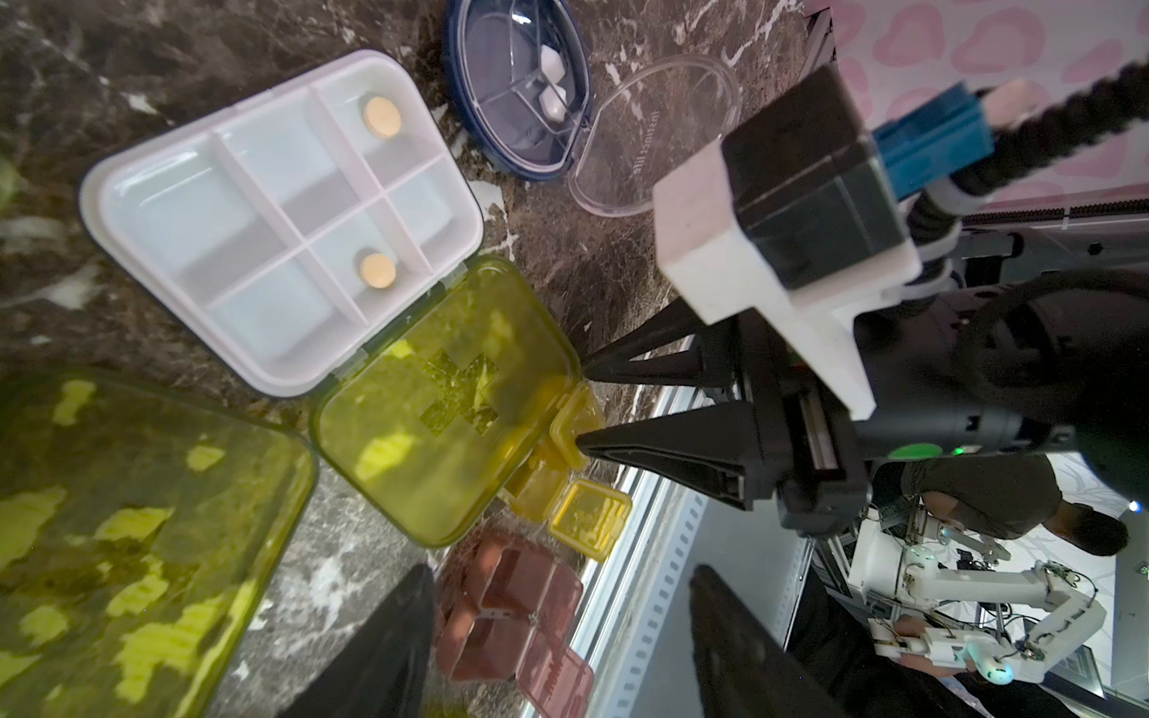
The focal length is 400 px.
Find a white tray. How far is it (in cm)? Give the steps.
Pixel: (241, 213)
Edge pixels: (160, 299), (448, 150)
Size in the image = √((448 − 160)² + (299 − 150)²) = 324 px
Physical size ≈ 9.2 cm
Distance = focal length × physical size / size in the image = 400 × 9.2 / 324 = 11.4 cm
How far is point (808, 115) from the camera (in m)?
0.079
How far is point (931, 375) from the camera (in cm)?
13.3
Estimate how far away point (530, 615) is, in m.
0.196
